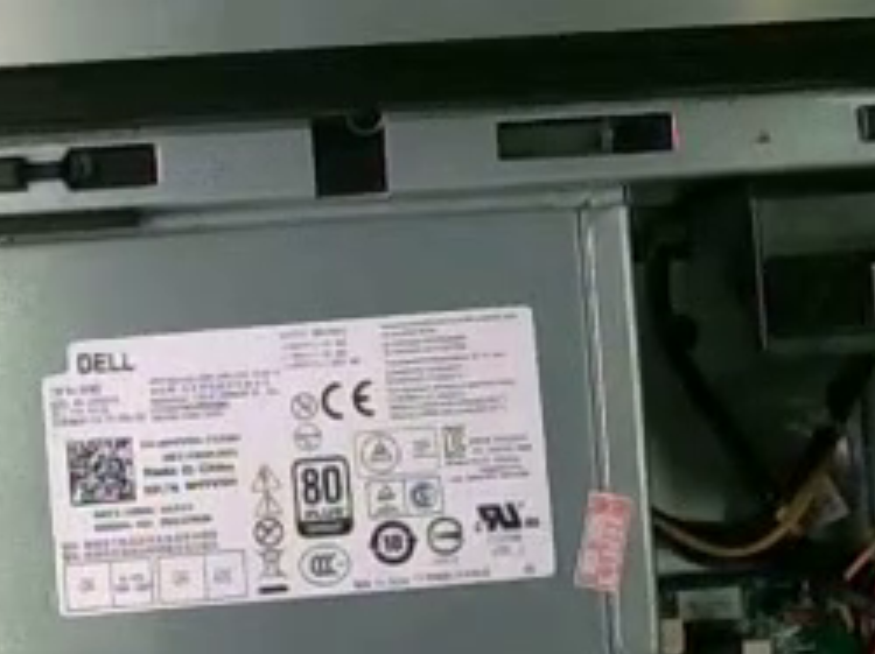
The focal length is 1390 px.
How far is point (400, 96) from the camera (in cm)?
20.8
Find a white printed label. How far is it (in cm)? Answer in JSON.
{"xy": [316, 459], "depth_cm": 21.6}
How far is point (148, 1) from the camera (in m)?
0.379
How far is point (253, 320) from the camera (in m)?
0.216
